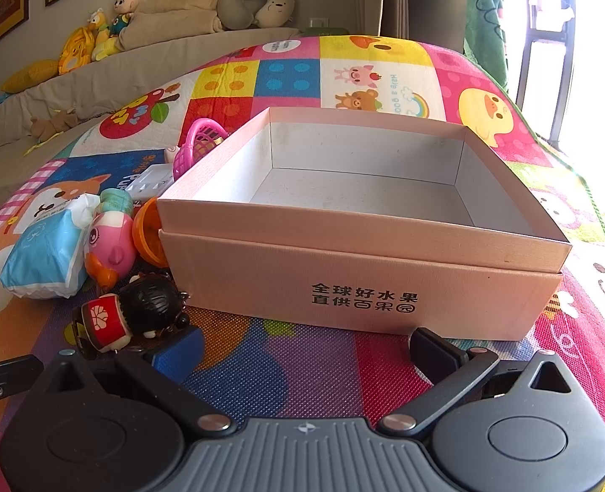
Prompt: How much more distant than the surface at (68, 346) is the surface at (341, 59)? Round it.
Response: around 13 inches

Prompt: How far back from the lens is the surface at (555, 148)? Round it.
Response: around 75 inches

Prompt: dist the surface at (341, 59) to the surface at (264, 300)? Round it.
Response: around 18 inches

Prompt: Answer this for the image: the surface at (264, 300) closer to the camera than the surface at (448, 84)? (yes/no)
Response: yes

Prompt: So which is further, the surface at (131, 56) or the surface at (561, 260)?
Response: the surface at (131, 56)

